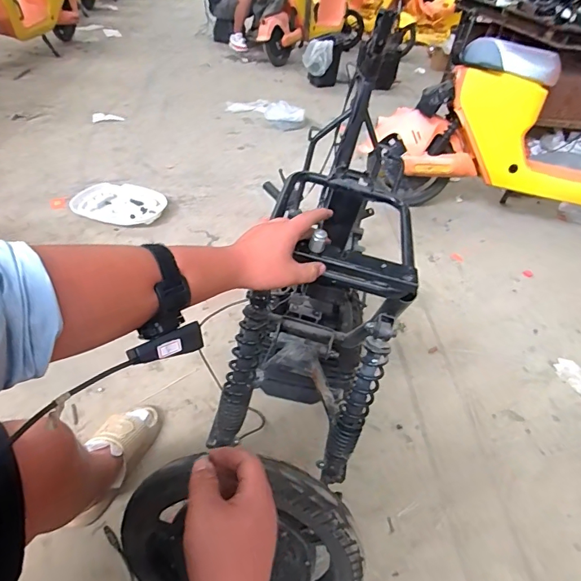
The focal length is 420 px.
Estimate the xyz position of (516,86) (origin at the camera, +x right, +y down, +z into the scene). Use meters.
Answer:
(0.864, -0.778, 1.614)

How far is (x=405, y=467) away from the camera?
1.003 metres

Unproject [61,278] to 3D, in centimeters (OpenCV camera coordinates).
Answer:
(-17.8, -0.9, 32.8)

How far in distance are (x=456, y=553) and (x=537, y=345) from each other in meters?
0.745

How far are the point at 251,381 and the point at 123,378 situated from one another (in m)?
0.595

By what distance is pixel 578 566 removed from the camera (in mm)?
864

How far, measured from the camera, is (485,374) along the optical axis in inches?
48.40

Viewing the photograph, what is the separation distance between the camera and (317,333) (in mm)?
903

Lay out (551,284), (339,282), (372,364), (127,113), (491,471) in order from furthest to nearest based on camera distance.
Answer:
1. (127,113)
2. (551,284)
3. (491,471)
4. (372,364)
5. (339,282)

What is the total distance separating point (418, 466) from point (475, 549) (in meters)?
0.195

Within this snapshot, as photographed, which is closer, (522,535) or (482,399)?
(522,535)

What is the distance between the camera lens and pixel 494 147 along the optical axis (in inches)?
68.81

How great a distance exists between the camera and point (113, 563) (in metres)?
0.812

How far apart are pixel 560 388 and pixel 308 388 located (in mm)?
747

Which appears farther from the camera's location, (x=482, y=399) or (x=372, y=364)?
(x=482, y=399)

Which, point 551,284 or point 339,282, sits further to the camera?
point 551,284

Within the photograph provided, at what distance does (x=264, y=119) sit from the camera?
2611mm

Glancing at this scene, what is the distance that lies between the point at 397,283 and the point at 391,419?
26.20 inches

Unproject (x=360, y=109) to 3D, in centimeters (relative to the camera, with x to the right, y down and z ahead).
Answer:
(19.2, -49.8, 116.5)

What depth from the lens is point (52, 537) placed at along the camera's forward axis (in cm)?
82.7

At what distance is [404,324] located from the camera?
4.585 ft

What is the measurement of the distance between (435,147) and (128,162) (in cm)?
139.4

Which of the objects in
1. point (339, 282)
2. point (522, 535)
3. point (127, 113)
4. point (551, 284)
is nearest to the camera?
point (339, 282)
